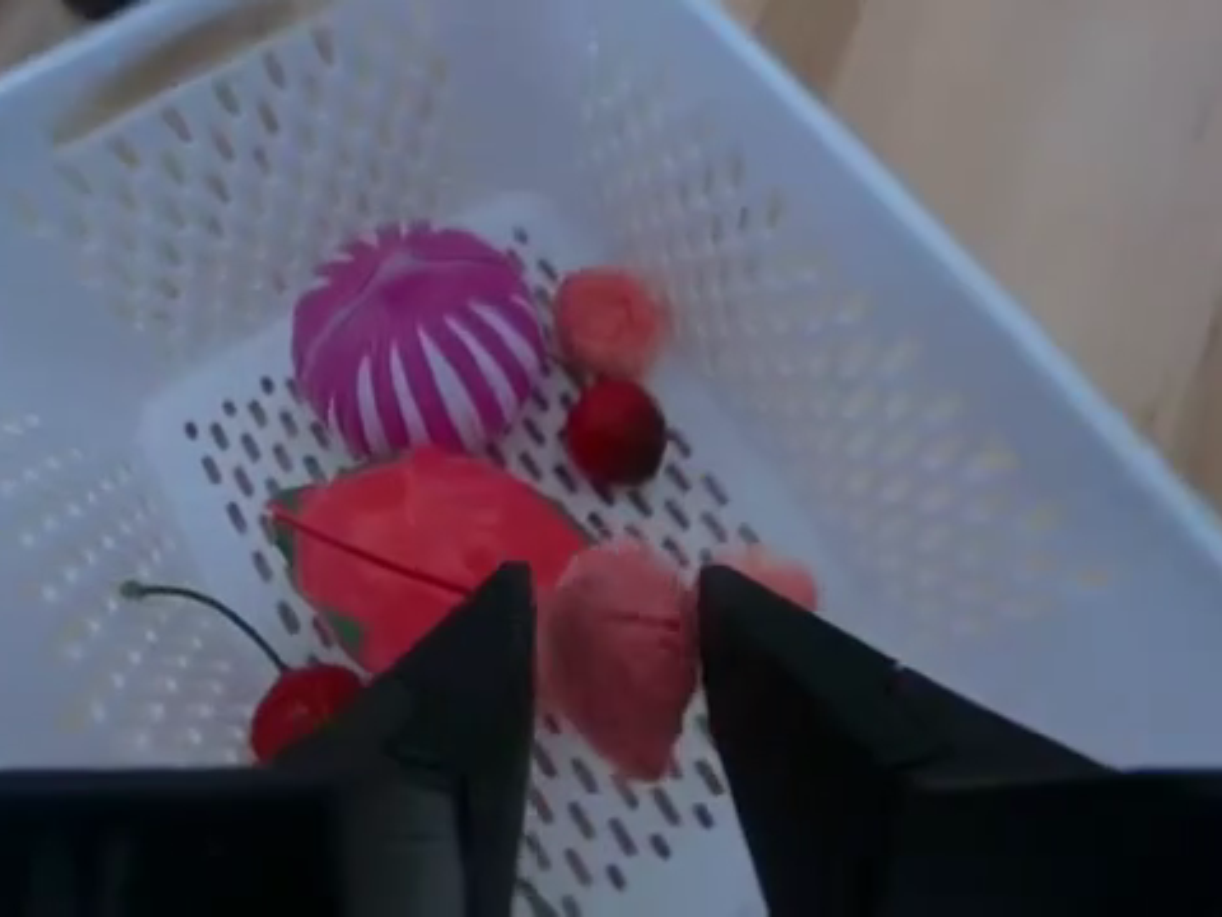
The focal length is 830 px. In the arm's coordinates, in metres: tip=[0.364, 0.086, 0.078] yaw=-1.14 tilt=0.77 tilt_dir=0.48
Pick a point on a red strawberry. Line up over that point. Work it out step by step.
Red strawberry: at (423, 541)
Going straight down, the gripper lands at: (619, 611)
Gap right in the image ~ -0.032 m
Gap up in the image ~ 0.020 m
Image right, in the arm's axes = (cos(yaw), sin(yaw)) = (cos(-1.14), sin(-1.14)) = (0.418, -0.909)
Image up, in the arm's axes = (-sin(yaw), cos(yaw)) = (0.909, 0.418)
Move = gap right * image right + gap up * image up = -0.032 * (0.418, -0.909) + 0.020 * (0.909, 0.418) = (0.005, 0.037) m
New position = tip + move = (0.364, 0.086) + (0.005, 0.037) = (0.369, 0.123) m
Distance to move = sqrt(0.005**2 + 0.037**2) = 0.037 m
Lined up to begin with (within 0.02 m)? 0.037 >= 0.02, so no
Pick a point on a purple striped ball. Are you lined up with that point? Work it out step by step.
Purple striped ball: at (416, 337)
Going straight down, the gripper lands at: (619, 611)
Gap right in the image ~ -0.036 m
Gap up in the image ~ 0.062 m
Image right, in the arm's axes = (cos(yaw), sin(yaw)) = (cos(-1.14), sin(-1.14)) = (0.418, -0.909)
Image up, in the arm's axes = (-sin(yaw), cos(yaw)) = (0.909, 0.418)
Move = gap right * image right + gap up * image up = -0.036 * (0.418, -0.909) + 0.062 * (0.909, 0.418) = (0.041, 0.059) m
New position = tip + move = (0.364, 0.086) + (0.041, 0.059) = (0.405, 0.145) m
Distance to move = sqrt(0.041**2 + 0.059**2) = 0.072 m
Lined up (within 0.02 m)? 0.072 >= 0.02, so no
